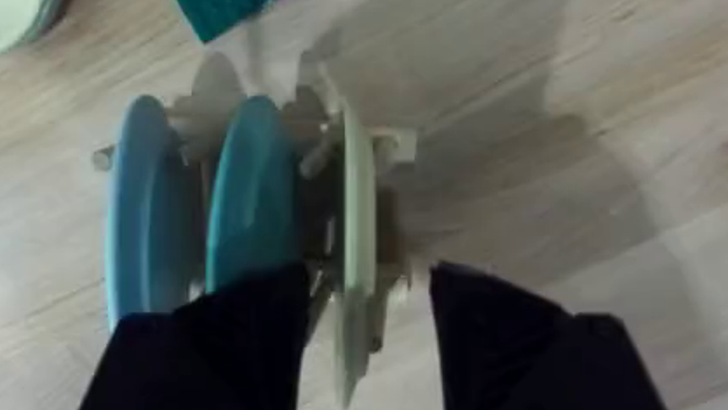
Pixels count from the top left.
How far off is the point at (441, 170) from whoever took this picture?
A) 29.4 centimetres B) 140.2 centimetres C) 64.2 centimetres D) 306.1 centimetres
A

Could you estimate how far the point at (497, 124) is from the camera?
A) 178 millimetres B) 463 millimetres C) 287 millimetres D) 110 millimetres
C

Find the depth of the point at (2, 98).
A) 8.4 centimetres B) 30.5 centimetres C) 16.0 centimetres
B

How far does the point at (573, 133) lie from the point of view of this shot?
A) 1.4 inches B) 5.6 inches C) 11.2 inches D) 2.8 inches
C

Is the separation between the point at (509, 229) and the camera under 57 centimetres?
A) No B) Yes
B

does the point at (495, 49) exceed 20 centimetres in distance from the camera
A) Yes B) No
A

